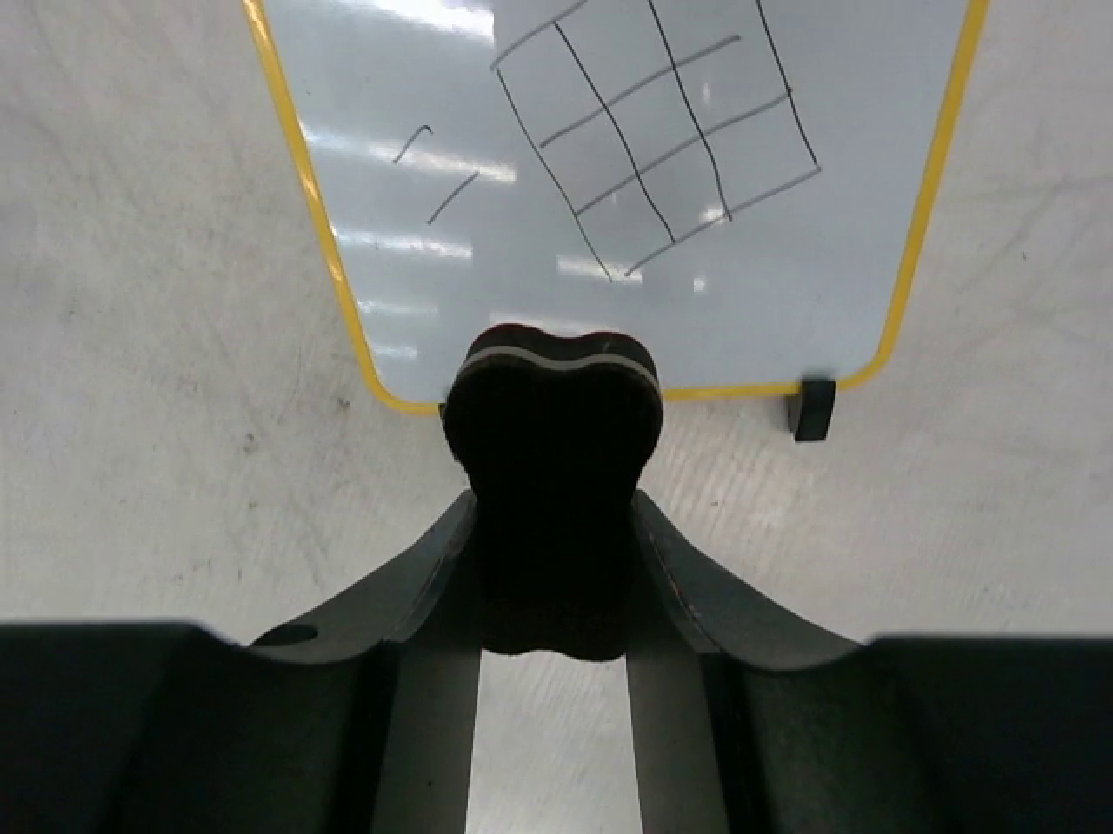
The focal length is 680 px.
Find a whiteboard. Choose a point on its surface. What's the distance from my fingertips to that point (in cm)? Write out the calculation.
Where the fingertips would meet: at (552, 506), depth: about 14.9 cm
Whiteboard: at (701, 181), depth: about 22.5 cm
Forward = object depth - fingertip depth = 22.5 - 14.9 = 7.6 cm
Right of the fingertips: about 4.9 cm
Down from the fingertips: about -9.9 cm
Distance = sqrt(forward^2 + right^2 + down^2) = sqrt(7.6^2 + 4.9^2 + (-9.9)^2) = 13.4 cm
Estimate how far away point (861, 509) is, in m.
0.307
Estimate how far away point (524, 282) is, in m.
0.249
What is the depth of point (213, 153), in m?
0.315
